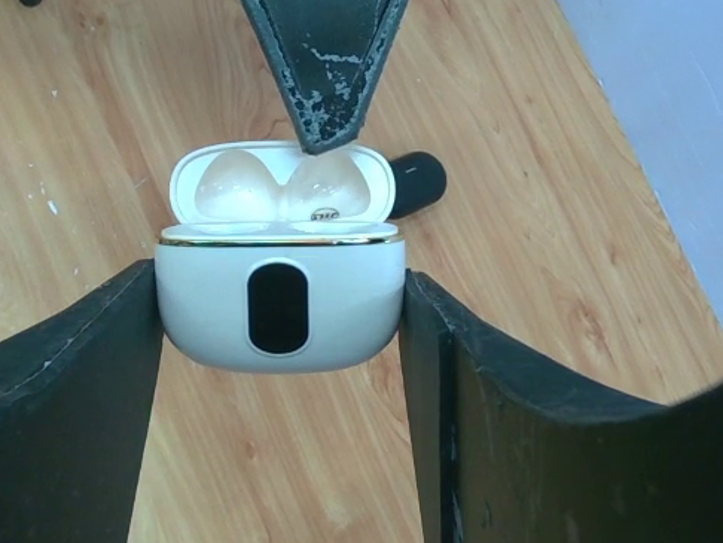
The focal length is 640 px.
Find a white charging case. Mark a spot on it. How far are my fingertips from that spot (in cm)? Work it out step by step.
Where the fingertips would meet: pixel (280, 283), depth ≈ 14.9 cm
White charging case: pixel (278, 258), depth ≈ 12.6 cm
Ahead = object depth - fingertip depth = 12.6 - 14.9 = -2.3 cm
Right of the fingertips ≈ 0.1 cm
Down from the fingertips ≈ -0.8 cm
Total distance = √(ahead² + right² + down²) = √((-2.3)² + 0.1² + (-0.8)²) = 2.4 cm
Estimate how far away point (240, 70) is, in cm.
43.3
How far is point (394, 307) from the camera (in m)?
0.13
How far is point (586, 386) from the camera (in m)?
0.08
